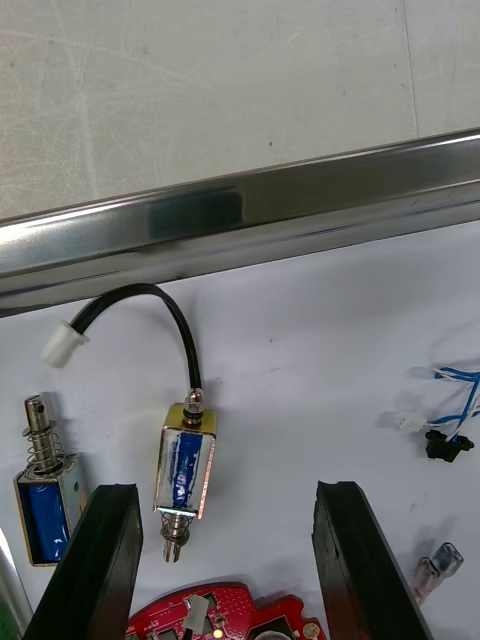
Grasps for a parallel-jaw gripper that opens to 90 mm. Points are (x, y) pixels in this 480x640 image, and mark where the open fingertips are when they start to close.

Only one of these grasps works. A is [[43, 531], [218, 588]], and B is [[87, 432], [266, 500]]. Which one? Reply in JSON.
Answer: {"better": "B", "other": "slips"}

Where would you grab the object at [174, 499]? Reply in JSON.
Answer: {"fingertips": [[121, 472], [240, 482]]}

